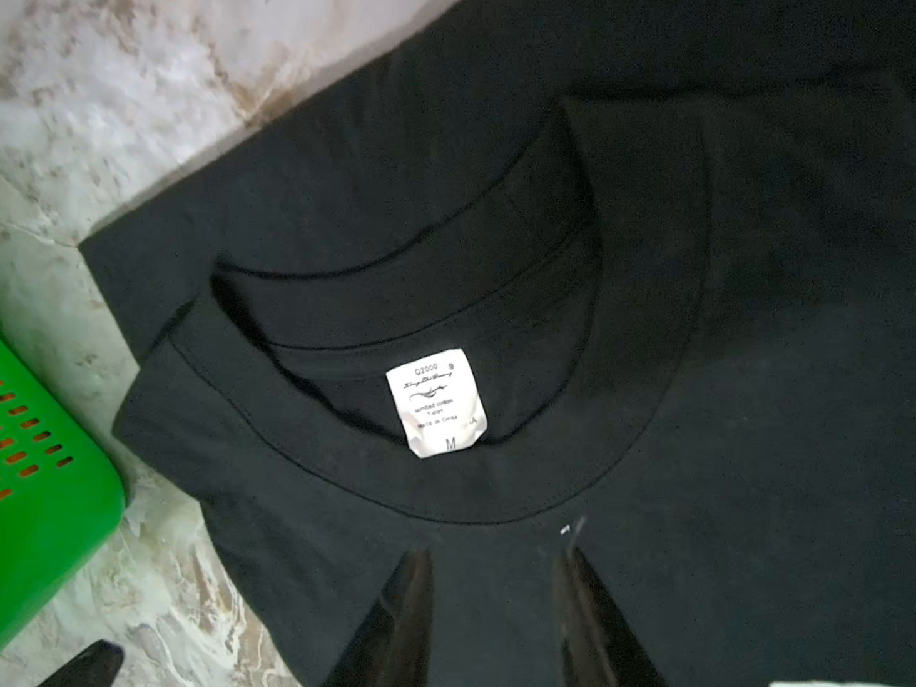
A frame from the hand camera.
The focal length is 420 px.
The distance separating the green basket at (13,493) from the fingertips is 9 inches.
Straight-line range from the fingertips to the cloth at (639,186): 4 inches.
